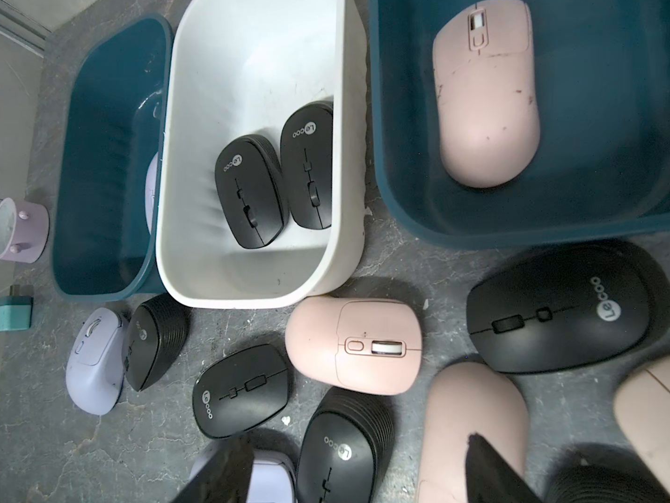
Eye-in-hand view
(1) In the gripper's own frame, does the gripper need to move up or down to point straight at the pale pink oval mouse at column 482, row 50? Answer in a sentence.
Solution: In the gripper's frame, pointing straight at the pale pink oval mouse at column 482, row 50 requires the gripper to move up.
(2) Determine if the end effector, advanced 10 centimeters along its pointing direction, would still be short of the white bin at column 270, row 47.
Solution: yes
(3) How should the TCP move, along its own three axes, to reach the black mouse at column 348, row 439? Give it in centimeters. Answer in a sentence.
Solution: The TCP reaches the black mouse at column 348, row 439 after a tool-frame translation of 1.0 centimeters to the left, 9.2 centimeters down and 7.2 centimeters forward.
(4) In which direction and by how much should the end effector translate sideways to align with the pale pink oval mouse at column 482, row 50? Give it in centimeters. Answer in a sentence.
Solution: The lateral shift required before the jaws line up with the pale pink oval mouse at column 482, row 50 is 6.9 centimeters to the right.
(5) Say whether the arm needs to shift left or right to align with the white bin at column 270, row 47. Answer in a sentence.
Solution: To line up with the white bin at column 270, row 47, the gripper must shift left.
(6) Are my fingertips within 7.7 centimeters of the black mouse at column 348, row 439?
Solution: no
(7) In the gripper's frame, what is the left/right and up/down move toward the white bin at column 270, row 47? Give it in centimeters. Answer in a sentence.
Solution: The sideways and vertical offset from the gripper's axis to the white bin at column 270, row 47 is 8.7 centimeters to the left and 12.9 centimeters up.
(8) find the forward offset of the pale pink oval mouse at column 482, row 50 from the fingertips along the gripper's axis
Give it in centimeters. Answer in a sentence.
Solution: The pale pink oval mouse at column 482, row 50 lies ahead of the gripper tips, along the gripper axis, by 15.6 centimeters.
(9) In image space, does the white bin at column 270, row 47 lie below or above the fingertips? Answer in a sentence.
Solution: In the photo, the white bin at column 270, row 47 is above the fingertips.
